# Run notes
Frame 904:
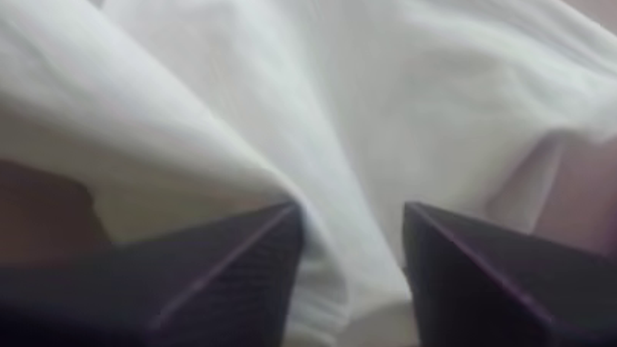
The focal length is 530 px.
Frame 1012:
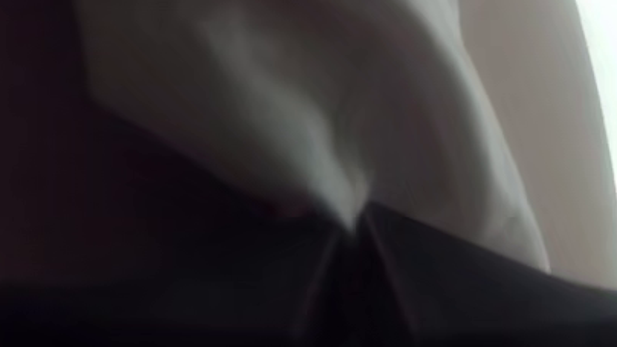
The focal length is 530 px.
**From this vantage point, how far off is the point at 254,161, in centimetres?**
10.4 cm

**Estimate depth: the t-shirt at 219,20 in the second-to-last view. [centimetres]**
18.7 cm

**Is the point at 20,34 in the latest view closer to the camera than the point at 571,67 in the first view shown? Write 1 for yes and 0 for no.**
1

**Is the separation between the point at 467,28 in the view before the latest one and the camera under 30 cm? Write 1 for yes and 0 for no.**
1

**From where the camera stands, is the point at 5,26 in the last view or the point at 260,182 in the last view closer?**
the point at 260,182 in the last view

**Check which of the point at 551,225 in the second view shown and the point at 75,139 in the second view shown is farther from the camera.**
the point at 551,225 in the second view shown

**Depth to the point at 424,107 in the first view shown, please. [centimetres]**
19.5 cm

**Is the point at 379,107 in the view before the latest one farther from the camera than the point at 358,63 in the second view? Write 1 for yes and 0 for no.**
1

